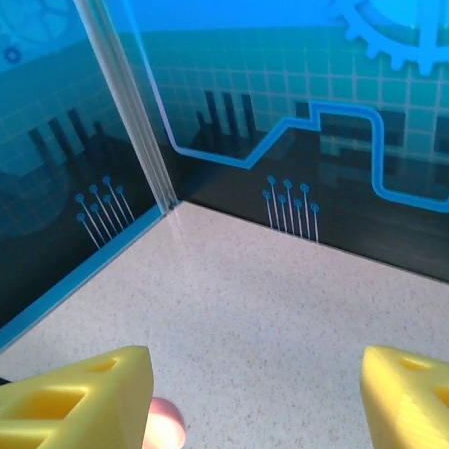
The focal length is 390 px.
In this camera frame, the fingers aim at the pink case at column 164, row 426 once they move down.
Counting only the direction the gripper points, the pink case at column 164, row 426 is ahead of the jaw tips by 1.2 inches.
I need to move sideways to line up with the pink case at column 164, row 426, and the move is 1.4 inches to the left.
